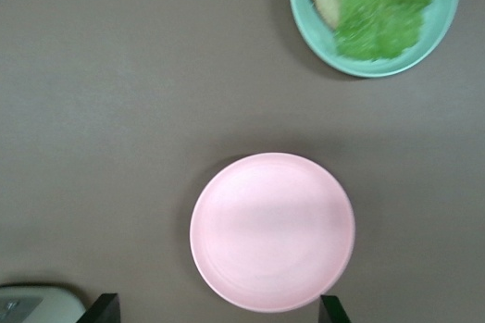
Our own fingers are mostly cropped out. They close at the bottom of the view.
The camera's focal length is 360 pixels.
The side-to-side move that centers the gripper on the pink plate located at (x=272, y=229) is 4.9 cm to the right.
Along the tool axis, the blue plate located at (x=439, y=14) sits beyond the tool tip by 27.9 cm.
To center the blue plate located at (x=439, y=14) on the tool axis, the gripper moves 24.3 cm to the right and 23.8 cm up.
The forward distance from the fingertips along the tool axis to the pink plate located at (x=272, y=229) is 28.8 cm.
